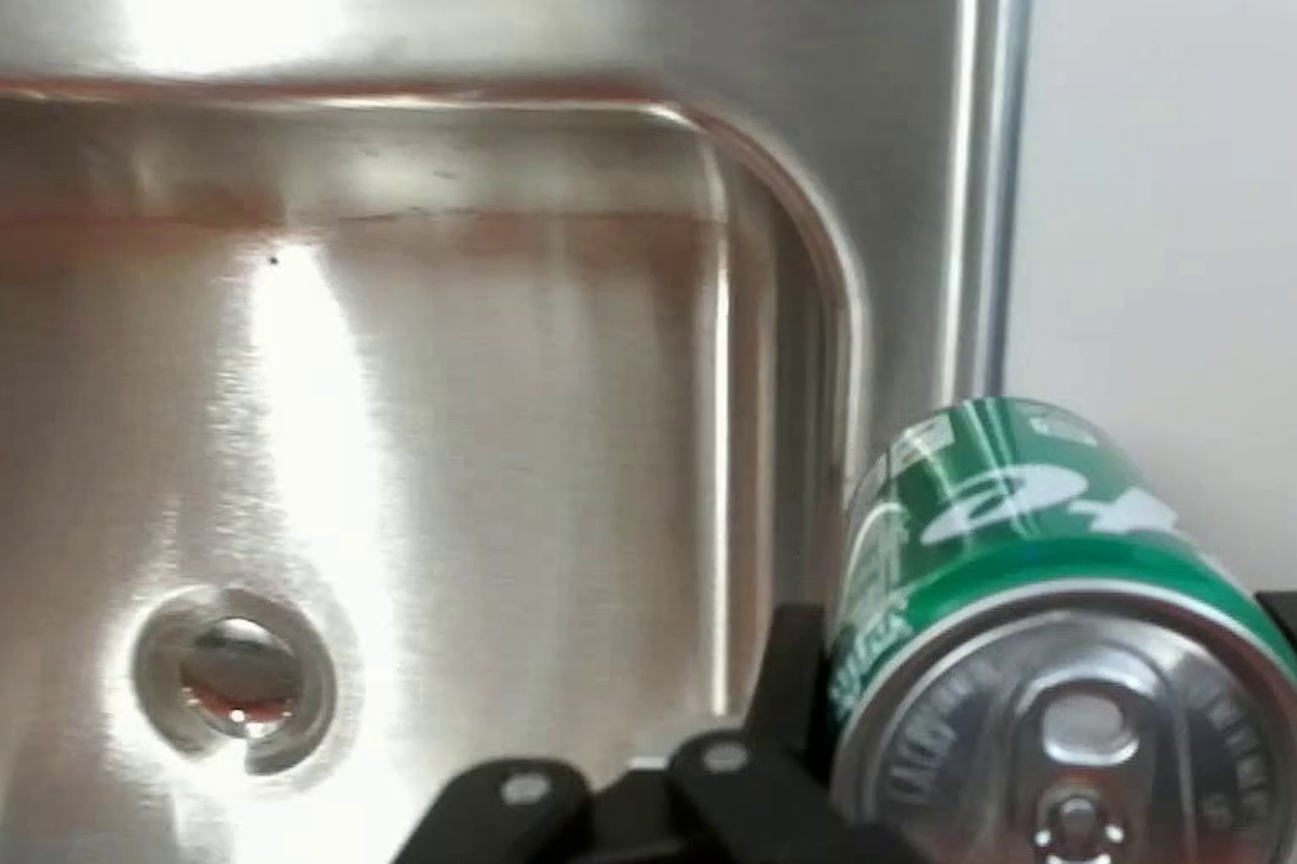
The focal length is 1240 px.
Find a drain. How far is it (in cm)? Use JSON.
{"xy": [231, 653], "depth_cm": 39.7}
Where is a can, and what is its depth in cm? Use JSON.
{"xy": [1081, 737], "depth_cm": 14.1}
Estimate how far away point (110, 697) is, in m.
0.404
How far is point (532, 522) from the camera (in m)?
0.375
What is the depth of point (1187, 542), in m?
0.152
